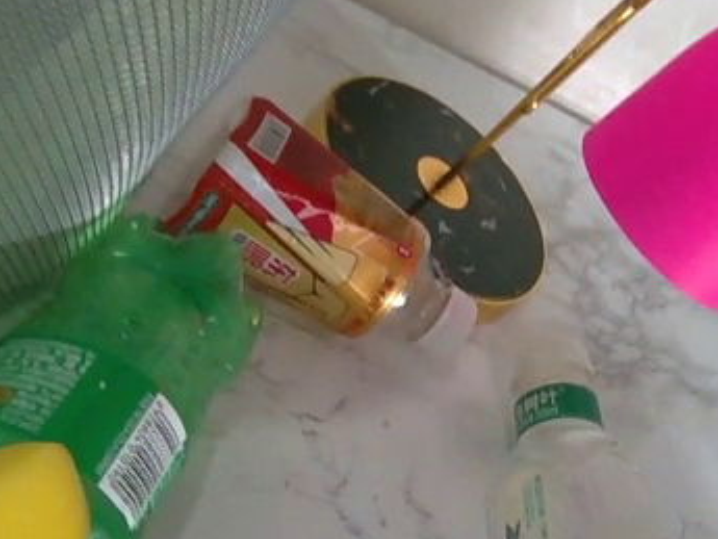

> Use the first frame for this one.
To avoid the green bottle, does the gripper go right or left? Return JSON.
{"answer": "right"}
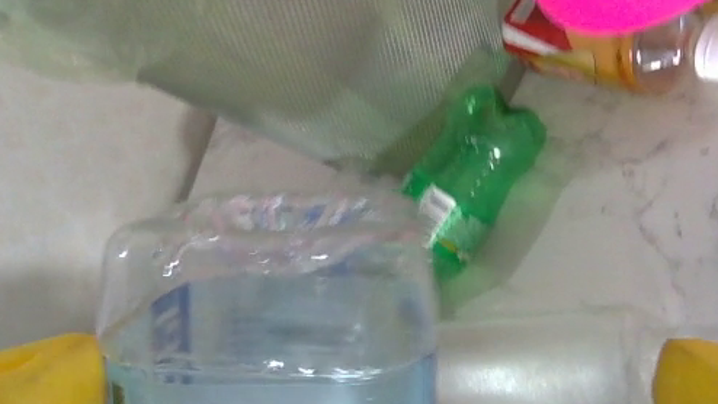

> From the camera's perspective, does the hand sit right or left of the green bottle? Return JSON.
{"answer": "left"}
